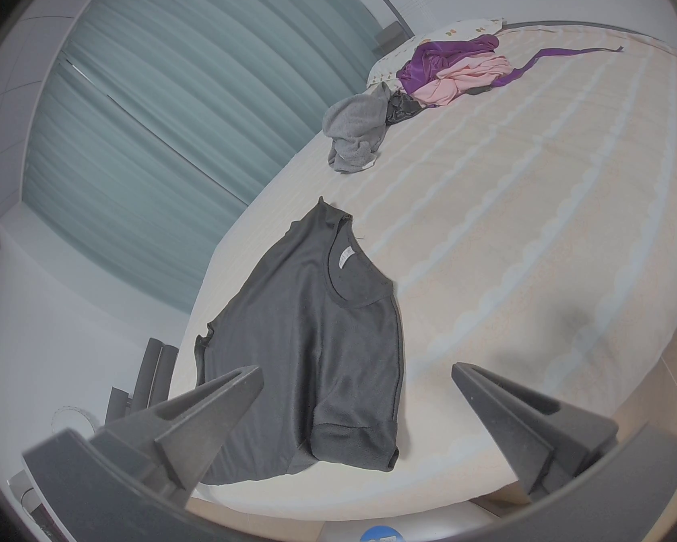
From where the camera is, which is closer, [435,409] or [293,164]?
[435,409]

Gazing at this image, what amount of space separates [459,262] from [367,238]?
139mm

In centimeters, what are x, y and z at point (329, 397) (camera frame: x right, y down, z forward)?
(-1.1, 13.3, 20.1)

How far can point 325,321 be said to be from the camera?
0.854ft

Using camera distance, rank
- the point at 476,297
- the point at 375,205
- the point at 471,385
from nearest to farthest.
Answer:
the point at 471,385 < the point at 476,297 < the point at 375,205

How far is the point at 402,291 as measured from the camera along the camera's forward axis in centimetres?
21.1

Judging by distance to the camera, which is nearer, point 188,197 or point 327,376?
point 327,376

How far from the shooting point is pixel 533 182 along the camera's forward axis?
0.151m

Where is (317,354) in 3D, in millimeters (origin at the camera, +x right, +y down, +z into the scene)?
(-26, 100, 243)

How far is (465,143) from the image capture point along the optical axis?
0.805 feet

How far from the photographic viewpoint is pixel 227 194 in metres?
1.516

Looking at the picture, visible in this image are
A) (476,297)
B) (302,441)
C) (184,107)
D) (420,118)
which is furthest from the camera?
(184,107)

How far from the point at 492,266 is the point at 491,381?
12.7 centimetres

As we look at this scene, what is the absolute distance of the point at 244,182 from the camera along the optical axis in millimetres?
1494

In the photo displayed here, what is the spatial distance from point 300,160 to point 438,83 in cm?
75.6

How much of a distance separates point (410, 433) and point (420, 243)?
0.618 feet

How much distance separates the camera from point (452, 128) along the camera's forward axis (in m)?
0.283

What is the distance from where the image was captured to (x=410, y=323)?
18.8cm

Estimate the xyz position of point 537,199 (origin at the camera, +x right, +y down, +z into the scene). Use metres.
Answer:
(0.192, -0.069, 0.144)

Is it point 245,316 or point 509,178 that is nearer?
point 509,178

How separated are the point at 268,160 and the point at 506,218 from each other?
1.639m

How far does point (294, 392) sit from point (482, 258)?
0.247m

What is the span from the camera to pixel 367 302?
0.232 metres
